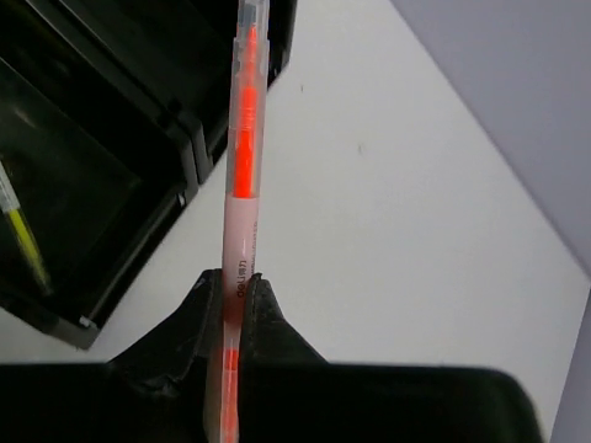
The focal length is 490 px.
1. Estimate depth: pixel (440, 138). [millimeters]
Roughly 531 mm.
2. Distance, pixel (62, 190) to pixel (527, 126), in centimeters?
Roughly 49.9 cm.
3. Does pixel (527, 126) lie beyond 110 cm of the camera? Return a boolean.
false
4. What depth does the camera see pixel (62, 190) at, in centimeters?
Pixel (62, 190) sits about 28.0 cm away.
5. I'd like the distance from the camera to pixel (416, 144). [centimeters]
Its depth is about 50.6 cm.
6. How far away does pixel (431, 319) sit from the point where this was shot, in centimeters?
Around 51.7 cm.
